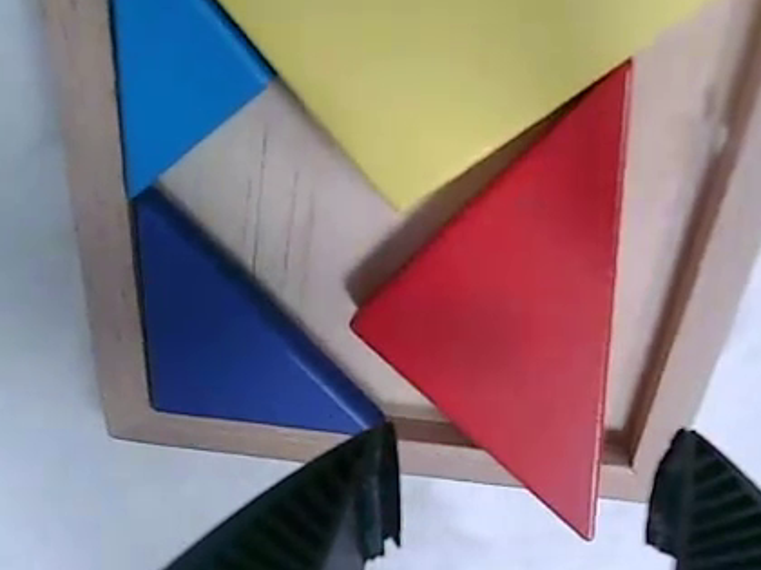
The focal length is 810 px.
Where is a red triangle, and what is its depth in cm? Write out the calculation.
Pixel: (515, 315)
Endpoints: (382, 282), (615, 301)
Size in the image = √((615 - 382)² + (301 - 282)²) = 234 px
Physical size ≈ 4.4 cm
Distance = focal length × physical size / size in the image = 810 × 4.4 / 234 = 15.2 cm
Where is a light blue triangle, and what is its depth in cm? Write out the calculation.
Pixel: (176, 53)
Endpoints: (116, 51), (244, 41)
Size in the image = √((244 - 116)² + (51 - 41)²) = 128 px
Physical size ≈ 2.2 cm
Distance = focal length × physical size / size in the image = 810 × 2.2 / 128 = 13.9 cm
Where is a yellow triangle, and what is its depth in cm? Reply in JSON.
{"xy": [439, 35], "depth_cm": 12.7}
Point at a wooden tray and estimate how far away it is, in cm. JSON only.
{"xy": [105, 252], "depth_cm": 15.6}
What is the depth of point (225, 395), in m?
0.174
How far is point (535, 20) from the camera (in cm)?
12.4
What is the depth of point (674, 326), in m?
0.158
